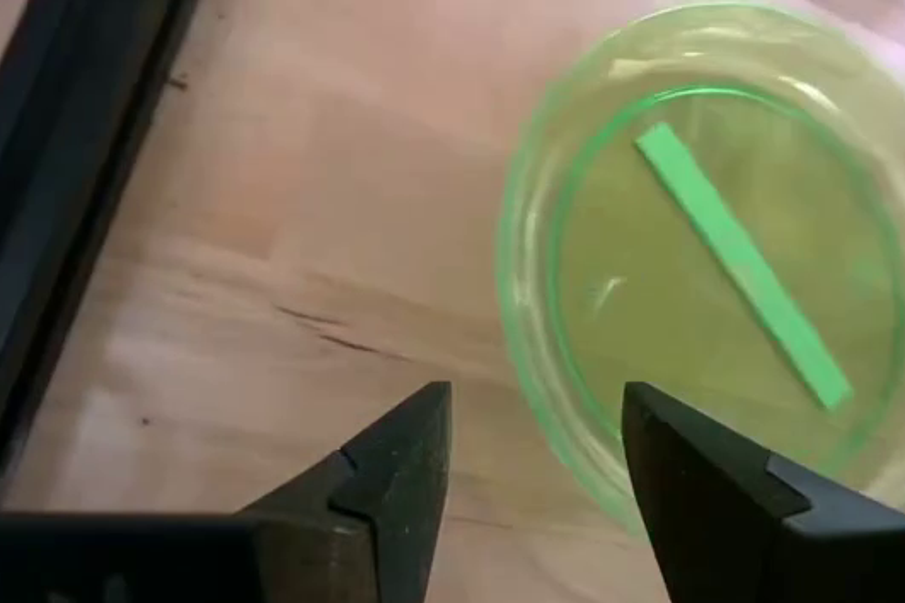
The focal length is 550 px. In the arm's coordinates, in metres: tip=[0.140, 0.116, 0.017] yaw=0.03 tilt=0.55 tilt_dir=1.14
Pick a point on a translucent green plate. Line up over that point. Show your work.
Translucent green plate: pixel (815, 143)
Spot straight below the gripper: (493, 402)
Offset right in the image ≈ 0.116 m
Offset up in the image ≈ 0.087 m
Image right, in the arm's axes = (cos(yaw), sin(yaw)) = (cos(0.03), sin(0.03)) = (1.000, 0.030)
Image up, in the arm's axes = (-sin(yaw), cos(yaw)) = (-0.030, 1.000)
Move = offset right * image right + offset up * image up = 0.116 * (1.000, 0.030) + 0.087 * (-0.030, 1.000) = (0.113, 0.090) m
New position = tip + move = (0.140, 0.116) + (0.113, 0.090) = (0.253, 0.206) m
Distance to move = sqrt(0.113^2 + 0.090^2) = 0.144 m
Lined up before moving (within 0.02 m)? 0.144 >= 0.02, so no
